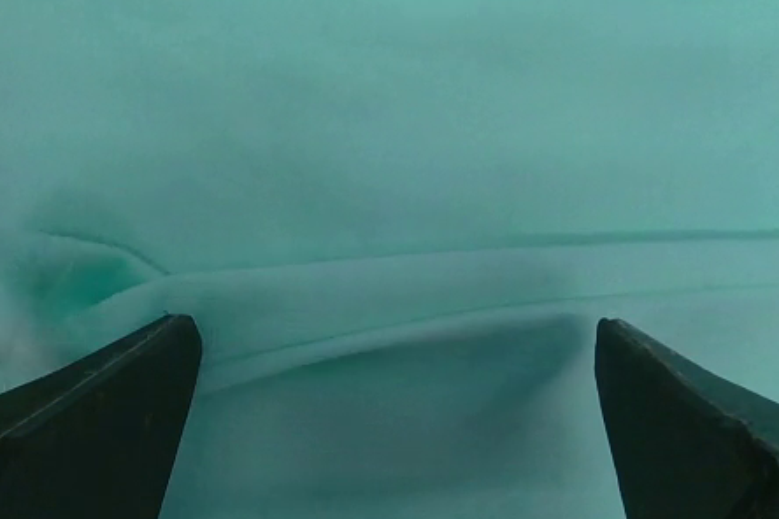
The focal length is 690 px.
Along the approach direction, how far must the gripper still advance to reach the cloth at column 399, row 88? Measure in meters.
Answer: 0.05 m.
Can you confirm the jaws are lined up with the cloth to within 0.01 m? Return a boolean.
Answer: False
